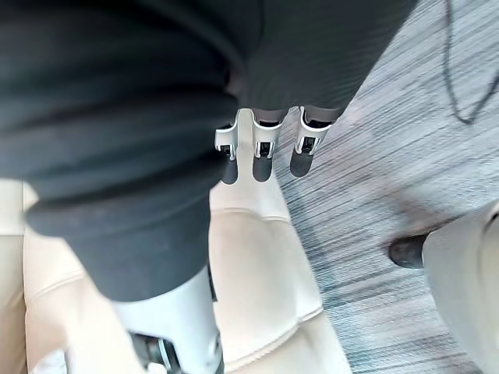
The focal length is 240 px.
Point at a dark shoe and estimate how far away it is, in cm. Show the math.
Position in the image: (405, 251)
Edges: (403, 267), (409, 236)
Size in pixels = √((409 − 403)² + (267 − 236)²) = 32 px
True size ≈ 6.7 cm
Distance from the camera = focal length × true size / size in pixels = 240 × 6.7 / 32 = 50.2 cm
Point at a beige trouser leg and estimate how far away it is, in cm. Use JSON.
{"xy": [468, 289], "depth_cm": 23.3}
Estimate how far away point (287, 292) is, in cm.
34.0
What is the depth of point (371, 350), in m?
0.515
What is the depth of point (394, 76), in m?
0.526
